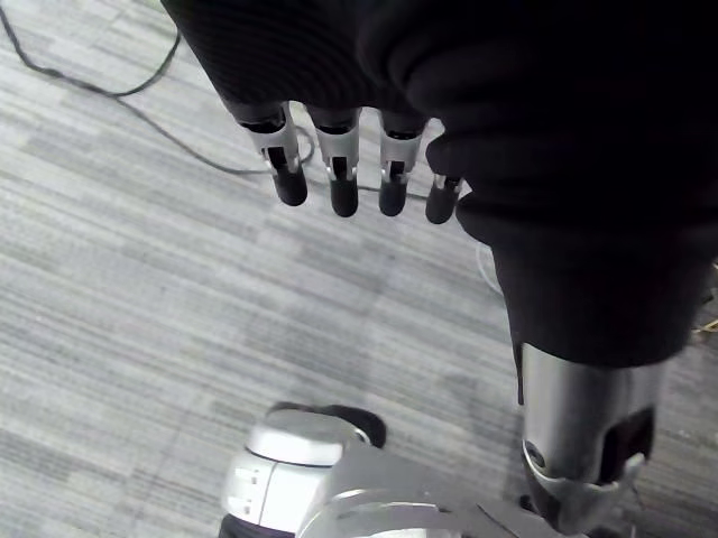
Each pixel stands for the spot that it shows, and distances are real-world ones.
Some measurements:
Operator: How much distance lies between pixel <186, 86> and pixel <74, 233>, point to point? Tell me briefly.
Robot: 36.6 centimeters
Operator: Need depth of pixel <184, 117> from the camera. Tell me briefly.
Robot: Looks like 68.0 centimeters.
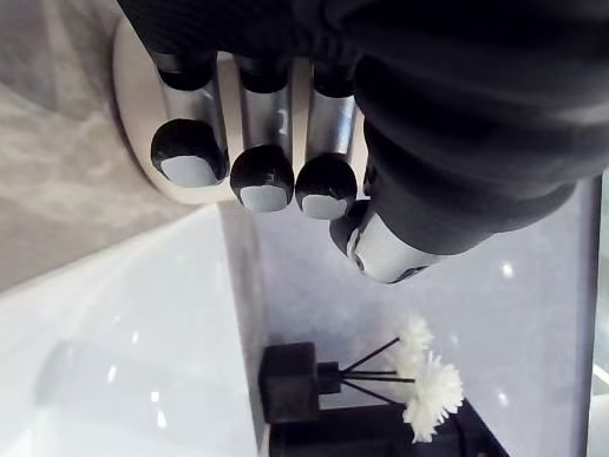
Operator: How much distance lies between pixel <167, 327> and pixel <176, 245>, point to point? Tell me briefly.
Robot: 4.6 centimeters
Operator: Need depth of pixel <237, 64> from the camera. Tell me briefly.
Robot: Looks like 10.6 centimeters.
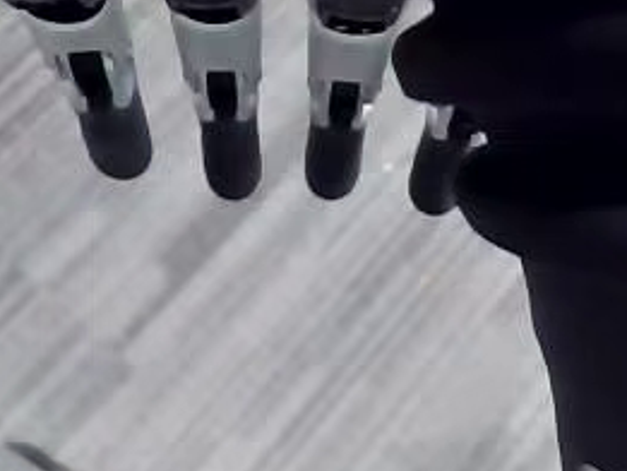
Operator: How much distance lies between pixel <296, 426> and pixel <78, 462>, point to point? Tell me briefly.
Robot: 19.8 centimeters
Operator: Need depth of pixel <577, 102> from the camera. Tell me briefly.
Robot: Looks like 8.4 centimeters.
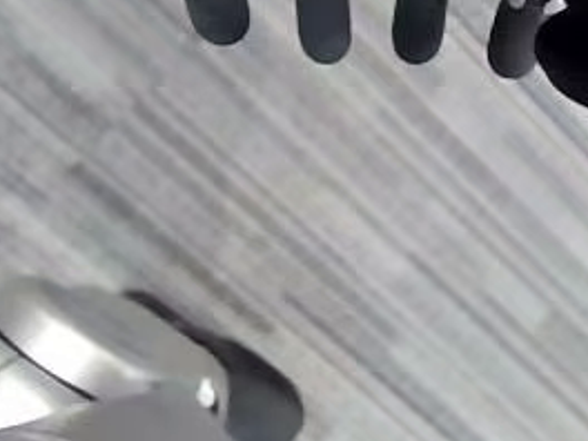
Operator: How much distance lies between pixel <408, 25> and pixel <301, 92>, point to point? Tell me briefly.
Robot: 35.0 centimeters
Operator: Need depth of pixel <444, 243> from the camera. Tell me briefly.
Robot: Looks like 54.8 centimeters.
